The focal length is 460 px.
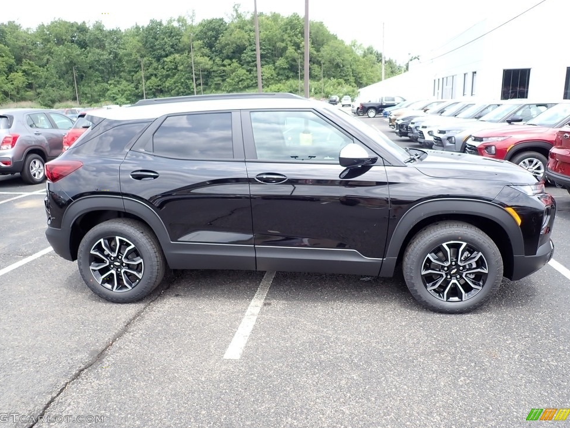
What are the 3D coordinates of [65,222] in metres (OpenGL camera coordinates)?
(-1.89, -0.07, -3.96)

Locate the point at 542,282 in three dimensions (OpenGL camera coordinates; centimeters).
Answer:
(242, -64, -432)

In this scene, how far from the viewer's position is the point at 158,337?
346cm

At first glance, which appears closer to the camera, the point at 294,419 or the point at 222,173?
the point at 294,419

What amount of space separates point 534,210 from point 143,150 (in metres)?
3.19

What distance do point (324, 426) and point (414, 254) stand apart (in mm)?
1617

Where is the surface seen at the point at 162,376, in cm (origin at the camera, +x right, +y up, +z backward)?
(-79, -105, -298)

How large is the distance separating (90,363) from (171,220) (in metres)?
1.24

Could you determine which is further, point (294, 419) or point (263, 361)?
point (263, 361)

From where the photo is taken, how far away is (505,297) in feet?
13.2

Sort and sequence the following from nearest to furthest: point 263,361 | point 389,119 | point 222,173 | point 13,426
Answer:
point 13,426
point 263,361
point 222,173
point 389,119

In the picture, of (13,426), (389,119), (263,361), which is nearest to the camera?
(13,426)

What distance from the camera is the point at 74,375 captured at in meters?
3.01

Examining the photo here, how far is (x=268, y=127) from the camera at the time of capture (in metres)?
3.81

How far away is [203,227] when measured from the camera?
3834 mm

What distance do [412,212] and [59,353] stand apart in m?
2.79

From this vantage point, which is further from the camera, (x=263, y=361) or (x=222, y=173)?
(x=222, y=173)

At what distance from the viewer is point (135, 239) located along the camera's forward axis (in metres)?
3.88

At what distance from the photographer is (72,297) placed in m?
4.20

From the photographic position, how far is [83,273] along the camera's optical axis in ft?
13.1

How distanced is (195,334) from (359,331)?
1246mm

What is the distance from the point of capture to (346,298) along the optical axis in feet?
13.3

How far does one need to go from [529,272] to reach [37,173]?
1010 centimetres
